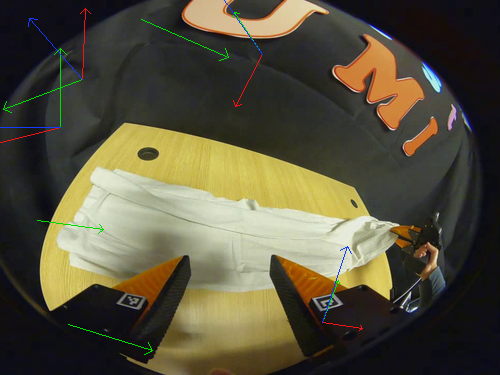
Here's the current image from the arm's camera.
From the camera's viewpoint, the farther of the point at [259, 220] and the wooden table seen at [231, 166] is the wooden table seen at [231, 166].
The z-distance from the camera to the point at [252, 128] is 50 cm.
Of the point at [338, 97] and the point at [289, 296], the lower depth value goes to the point at [289, 296].
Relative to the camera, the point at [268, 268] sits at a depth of 30 cm.
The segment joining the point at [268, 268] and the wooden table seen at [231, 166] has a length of 34 cm.
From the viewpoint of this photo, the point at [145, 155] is 37 cm away.
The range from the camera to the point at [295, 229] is 41 cm.
